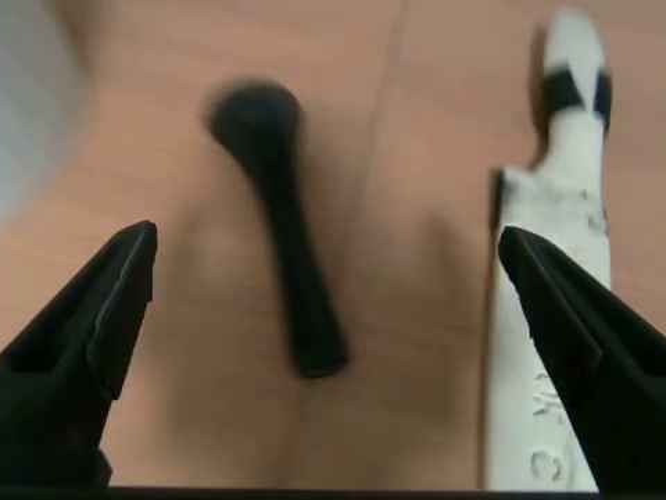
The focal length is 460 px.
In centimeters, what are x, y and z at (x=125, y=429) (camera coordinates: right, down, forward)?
(-8.4, 7.3, 17.7)

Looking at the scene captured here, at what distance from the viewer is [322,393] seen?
195mm

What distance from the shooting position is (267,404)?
7.47 inches

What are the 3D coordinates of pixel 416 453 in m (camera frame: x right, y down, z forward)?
(0.034, 0.084, 0.189)

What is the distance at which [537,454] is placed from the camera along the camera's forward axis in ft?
0.614

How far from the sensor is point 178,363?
191 mm

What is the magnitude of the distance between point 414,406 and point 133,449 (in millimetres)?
117

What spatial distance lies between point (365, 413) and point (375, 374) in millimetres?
17

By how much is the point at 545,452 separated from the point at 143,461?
0.160 m

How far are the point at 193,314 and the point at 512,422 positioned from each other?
0.469 ft

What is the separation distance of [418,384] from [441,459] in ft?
0.100

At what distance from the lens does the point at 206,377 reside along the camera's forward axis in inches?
7.51

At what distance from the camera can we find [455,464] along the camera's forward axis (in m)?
0.190

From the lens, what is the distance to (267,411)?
18.9 cm

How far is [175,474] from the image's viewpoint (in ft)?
0.570

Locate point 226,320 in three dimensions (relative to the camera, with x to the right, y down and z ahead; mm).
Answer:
(-48, 31, 200)

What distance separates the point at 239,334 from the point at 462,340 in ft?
0.330

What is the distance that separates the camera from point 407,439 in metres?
0.191
